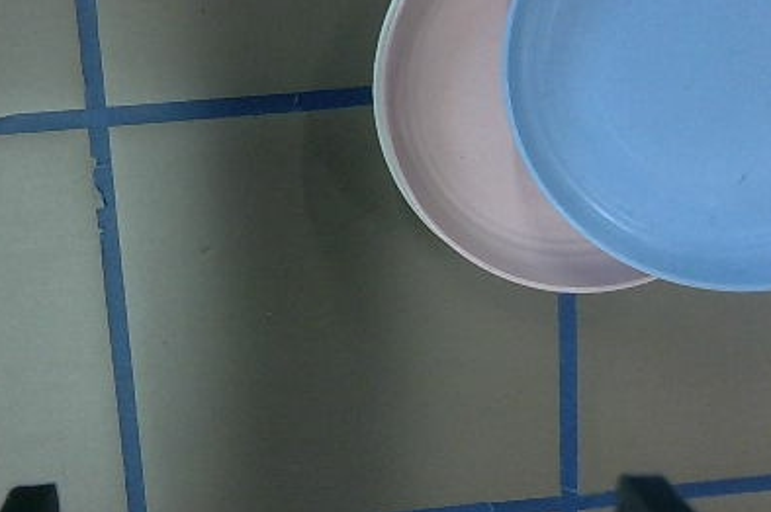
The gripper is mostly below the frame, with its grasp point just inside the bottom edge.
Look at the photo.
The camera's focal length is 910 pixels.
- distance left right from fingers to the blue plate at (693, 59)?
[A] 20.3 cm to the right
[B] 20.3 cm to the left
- A
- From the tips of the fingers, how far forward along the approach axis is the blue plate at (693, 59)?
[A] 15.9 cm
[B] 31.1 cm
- B
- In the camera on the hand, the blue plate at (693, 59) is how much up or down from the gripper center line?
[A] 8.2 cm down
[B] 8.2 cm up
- B
